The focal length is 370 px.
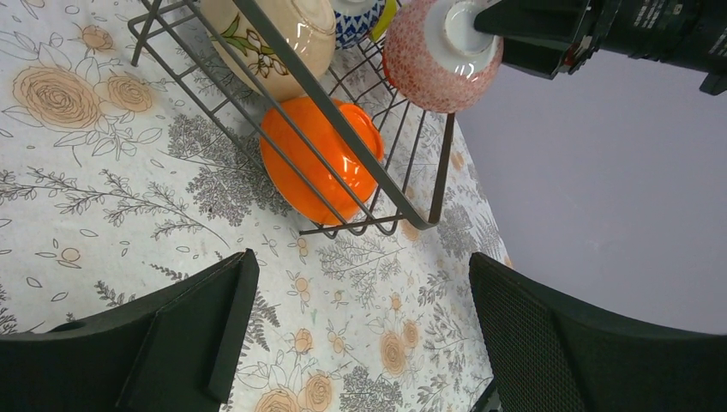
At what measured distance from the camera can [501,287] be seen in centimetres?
11.2

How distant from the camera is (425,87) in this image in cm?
33.2

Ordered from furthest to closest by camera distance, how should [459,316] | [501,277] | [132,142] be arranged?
1. [459,316]
2. [132,142]
3. [501,277]

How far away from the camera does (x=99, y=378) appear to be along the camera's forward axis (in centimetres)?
6.2

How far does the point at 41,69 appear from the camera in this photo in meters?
0.207

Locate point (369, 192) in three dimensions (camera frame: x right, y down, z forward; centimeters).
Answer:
(0.3, -1.4, 30.6)

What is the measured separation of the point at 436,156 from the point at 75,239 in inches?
21.41

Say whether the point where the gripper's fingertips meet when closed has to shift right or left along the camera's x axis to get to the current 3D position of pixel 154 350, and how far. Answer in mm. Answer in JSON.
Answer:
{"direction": "left", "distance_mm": 43}

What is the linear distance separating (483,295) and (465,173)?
64.1 centimetres

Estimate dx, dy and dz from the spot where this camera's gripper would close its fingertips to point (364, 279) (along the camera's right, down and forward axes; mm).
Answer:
(2, 51, 220)

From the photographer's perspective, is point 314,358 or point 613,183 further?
point 613,183

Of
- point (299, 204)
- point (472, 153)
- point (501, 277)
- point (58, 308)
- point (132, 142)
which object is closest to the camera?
point (501, 277)

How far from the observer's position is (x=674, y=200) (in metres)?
0.670

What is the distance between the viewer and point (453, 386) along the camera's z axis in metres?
0.428

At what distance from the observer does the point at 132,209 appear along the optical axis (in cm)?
21.9

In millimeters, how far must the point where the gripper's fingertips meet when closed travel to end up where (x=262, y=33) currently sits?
132

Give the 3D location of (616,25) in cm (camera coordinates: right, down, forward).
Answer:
(20.2, -14.8, 29.3)

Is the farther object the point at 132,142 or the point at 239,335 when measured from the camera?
the point at 132,142

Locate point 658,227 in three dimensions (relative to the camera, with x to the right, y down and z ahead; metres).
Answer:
(0.552, 0.034, 0.686)

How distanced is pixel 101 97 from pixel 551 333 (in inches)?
10.67

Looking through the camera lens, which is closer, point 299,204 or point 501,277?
point 501,277

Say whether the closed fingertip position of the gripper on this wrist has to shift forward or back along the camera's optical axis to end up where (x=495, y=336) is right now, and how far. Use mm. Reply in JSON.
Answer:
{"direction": "back", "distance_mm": 33}

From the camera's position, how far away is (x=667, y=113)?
66.8 cm

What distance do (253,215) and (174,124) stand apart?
0.279 ft

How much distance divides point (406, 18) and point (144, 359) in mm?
329

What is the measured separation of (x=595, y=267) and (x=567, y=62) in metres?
0.566

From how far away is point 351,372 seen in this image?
1.020 ft
